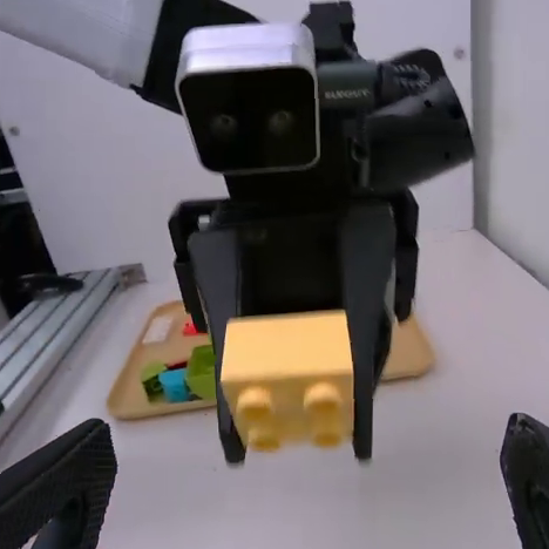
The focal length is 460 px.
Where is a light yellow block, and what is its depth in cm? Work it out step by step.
Location: (286, 370)
Opposite edges: (222, 386), (352, 377)
Apparent size = √((352 - 222)² + (386 - 377)²) = 130 px
Actual size ≈ 3.1 cm
Depth = focal length × actual size / apparent size = 460 × 3.1 / 130 = 11.0 cm
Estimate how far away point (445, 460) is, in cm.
39.9
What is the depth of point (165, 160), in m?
0.789
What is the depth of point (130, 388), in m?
0.557
